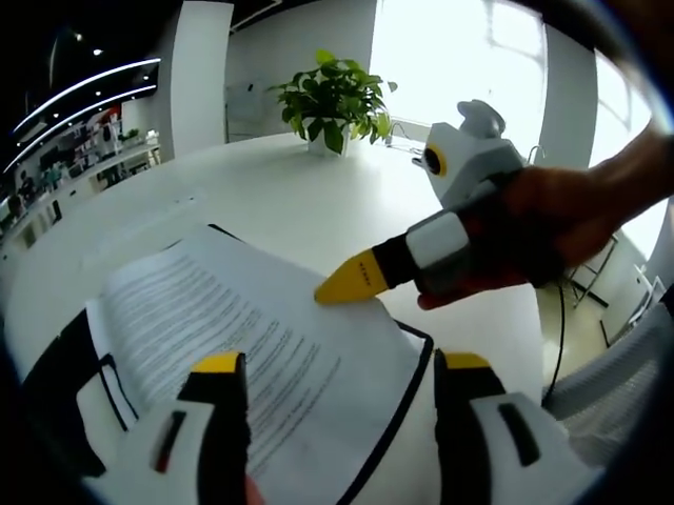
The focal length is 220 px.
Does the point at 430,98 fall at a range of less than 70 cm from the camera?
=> No.
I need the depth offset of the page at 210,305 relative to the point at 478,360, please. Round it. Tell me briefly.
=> 8 cm behind.
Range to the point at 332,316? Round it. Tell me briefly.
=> Roughly 17 cm.
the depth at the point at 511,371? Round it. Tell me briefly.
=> 13 cm or so.
